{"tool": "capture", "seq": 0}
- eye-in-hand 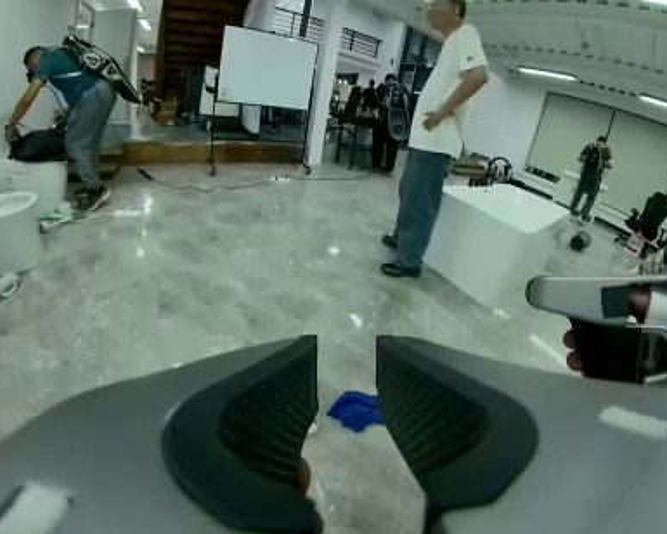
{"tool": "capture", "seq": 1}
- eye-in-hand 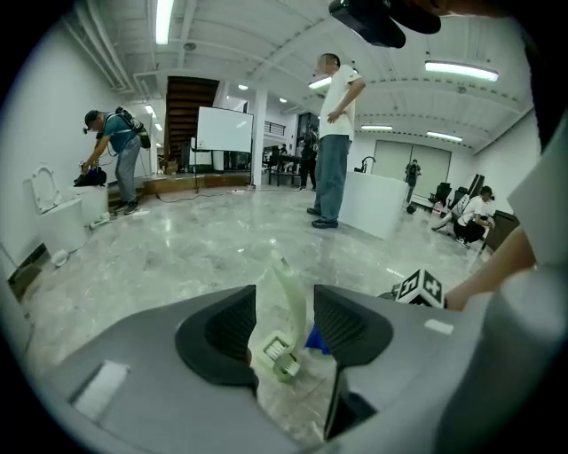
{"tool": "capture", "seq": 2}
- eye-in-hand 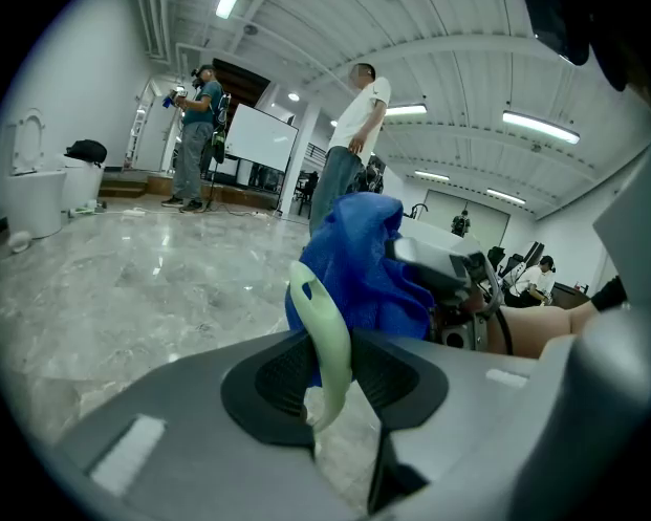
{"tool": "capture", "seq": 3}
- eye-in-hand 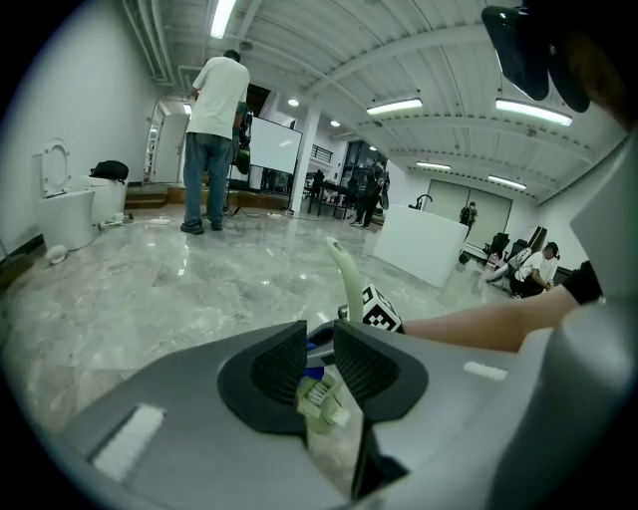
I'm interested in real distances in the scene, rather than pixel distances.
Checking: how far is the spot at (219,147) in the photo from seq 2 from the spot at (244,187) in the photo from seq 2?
About 1.60 meters
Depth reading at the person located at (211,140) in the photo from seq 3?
About 0.86 meters
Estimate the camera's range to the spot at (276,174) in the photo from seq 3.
About 5.19 meters
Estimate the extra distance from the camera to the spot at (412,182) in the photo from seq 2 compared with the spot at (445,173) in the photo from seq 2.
About 1.89 meters
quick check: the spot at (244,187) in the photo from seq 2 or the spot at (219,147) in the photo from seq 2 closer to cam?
The spot at (219,147) in the photo from seq 2
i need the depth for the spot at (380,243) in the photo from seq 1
About 1.05 meters
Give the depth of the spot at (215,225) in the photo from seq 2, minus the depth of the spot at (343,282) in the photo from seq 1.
0.66 meters
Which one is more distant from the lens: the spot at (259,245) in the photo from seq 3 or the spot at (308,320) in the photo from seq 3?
The spot at (259,245) in the photo from seq 3
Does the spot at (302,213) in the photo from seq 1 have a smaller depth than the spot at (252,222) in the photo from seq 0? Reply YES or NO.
YES
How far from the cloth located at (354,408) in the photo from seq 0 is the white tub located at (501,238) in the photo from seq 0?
About 1.19 meters
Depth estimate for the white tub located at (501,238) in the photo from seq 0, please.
About 1.35 meters
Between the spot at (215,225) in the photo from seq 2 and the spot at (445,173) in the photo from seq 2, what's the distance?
About 5.97 meters
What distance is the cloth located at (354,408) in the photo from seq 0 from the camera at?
About 0.93 meters
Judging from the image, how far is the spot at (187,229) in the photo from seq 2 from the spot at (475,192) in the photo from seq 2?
About 7.69 meters
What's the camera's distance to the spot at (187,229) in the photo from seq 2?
About 1.01 meters
